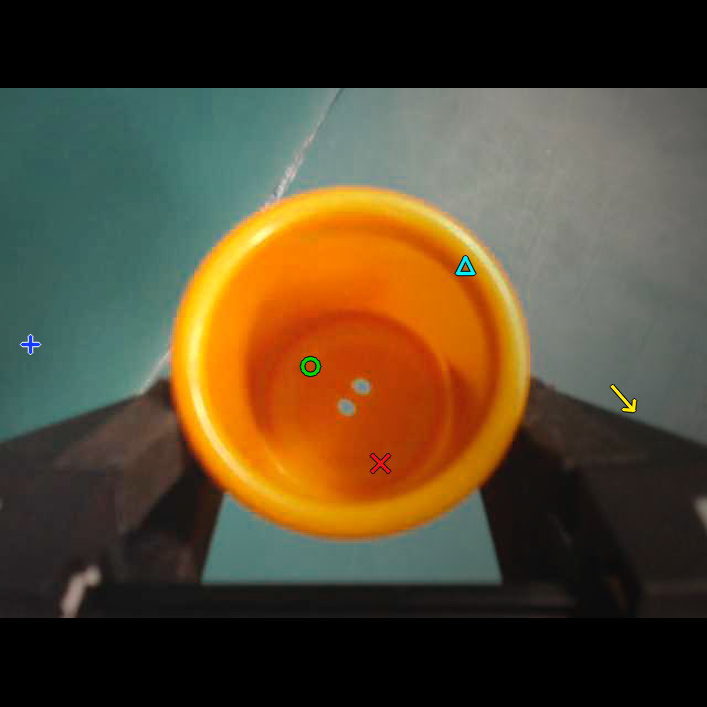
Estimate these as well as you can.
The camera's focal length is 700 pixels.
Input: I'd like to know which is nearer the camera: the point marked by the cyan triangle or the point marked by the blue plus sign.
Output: point marked by the cyan triangle
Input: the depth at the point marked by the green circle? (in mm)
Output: 157
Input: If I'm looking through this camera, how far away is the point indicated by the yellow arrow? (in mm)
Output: 337
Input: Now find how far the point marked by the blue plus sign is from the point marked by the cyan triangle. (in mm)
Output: 274
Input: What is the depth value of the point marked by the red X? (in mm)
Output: 153
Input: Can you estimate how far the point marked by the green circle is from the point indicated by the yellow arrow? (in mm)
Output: 234
